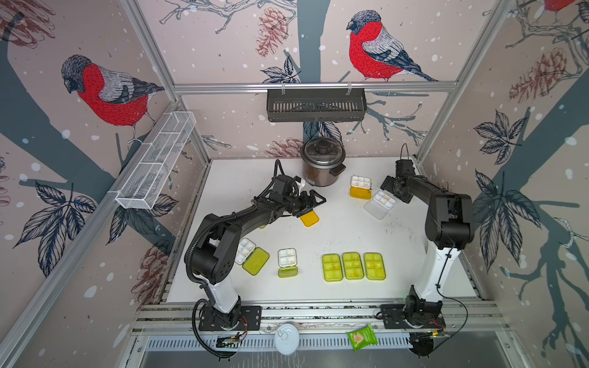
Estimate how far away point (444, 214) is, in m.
0.561
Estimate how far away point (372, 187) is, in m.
1.107
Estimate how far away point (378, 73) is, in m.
0.935
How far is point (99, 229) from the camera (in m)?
0.583
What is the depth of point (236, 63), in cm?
90.5
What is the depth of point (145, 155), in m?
0.752
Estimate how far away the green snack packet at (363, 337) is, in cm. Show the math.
Actual size ≈ 8.6 cm
Endpoints: (351, 342), (375, 332)
Size in the image = sqrt((375 - 351)^2 + (342 - 332)^2) = 26 px
Focal length ≈ 220 px
Depth = focal length * actual size / size in the image = 220 * 8.6 / 26 = 72.8 cm
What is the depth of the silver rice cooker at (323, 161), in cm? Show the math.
Actual size ≈ 24.9 cm
Endpoints: (323, 136), (323, 186)
Size in the image = 186 - 136 = 50 px
Depth = focal length * actual size / size in the image = 220 * 24.9 / 50 = 109.6 cm
